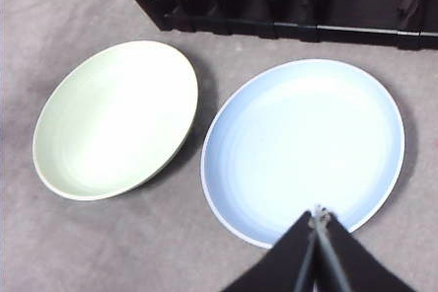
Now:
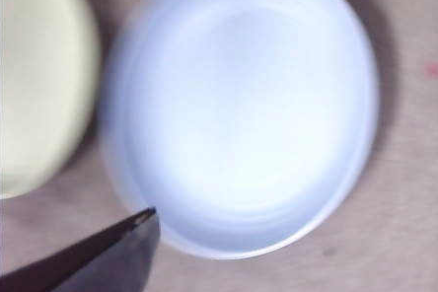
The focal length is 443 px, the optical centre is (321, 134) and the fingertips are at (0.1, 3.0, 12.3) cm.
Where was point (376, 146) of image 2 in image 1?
[399, 189]
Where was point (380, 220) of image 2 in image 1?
[398, 240]
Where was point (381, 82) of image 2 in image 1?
[406, 148]
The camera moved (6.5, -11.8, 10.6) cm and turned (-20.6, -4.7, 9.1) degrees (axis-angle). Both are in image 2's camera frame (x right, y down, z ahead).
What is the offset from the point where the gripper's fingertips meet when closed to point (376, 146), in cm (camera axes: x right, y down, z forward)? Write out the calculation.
Match in image 1: (399, 189)
Lens distortion: small
With the camera's turn undone = (399, 189) rotated by (20.6, 4.7, -9.1) degrees = (435, 11)
Parallax in y = 11 - 146 = -135 px
Pixels from centre = 11 - 134 = -123 px
Depth = (focal length × move down - pixels from centre × move ahead) / parallax = (443 × (-11.8) - (-123) × 10.6) / (-135) = (-5227.4 - (-1303.8)) / (-135) = -3923.6 / (-135) = 29.1 cm
Right of the camera = (x - centre x) × depth / focal length = (376 - 321) × 29.1 / 443 = 3.6 cm
Down from the camera = (y - centre y) × depth / focal length = (146 - 134) × 29.1 / 443 = 0.8 cm
Offset = (right, down, depth) - fingertips = (3.6, 0.8, 29.1) - (0.1, 3.0, 12.3) = (3.5, -2.2, 16.8) cm
Would closing now pinch that exact spot? no
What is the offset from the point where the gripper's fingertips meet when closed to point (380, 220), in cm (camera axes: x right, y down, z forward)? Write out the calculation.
Match in image 1: (398, 240)
Lens distortion: small
With the camera's turn undone = (398, 240) rotated by (20.6, 4.7, -9.1) degrees = (438, 63)
Parallax in y = 63 - 220 = -157 px
Pixels from centre = 63 - 134 = -71 px
Depth = (focal length × move down - pixels from centre × move ahead) / parallax = (443 × (-11.8) - (-71) × 10.6) / (-157) = (-5227.4 - (-752.6)) / (-157) = -4474.8 / (-157) = 28.5 cm
Right of the camera = (x - centre x) × depth / focal length = (380 - 321) × 28.5 / 443 = 3.8 cm
Down from the camera = (y - centre y) × depth / focal length = (220 - 134) × 28.5 / 443 = 5.5 cm
Offset = (right, down, depth) - fingertips = (3.8, 5.5, 28.5) - (0.1, 3.0, 12.3) = (3.7, 2.5, 16.2) cm
Would closing now pinch that exact spot? no
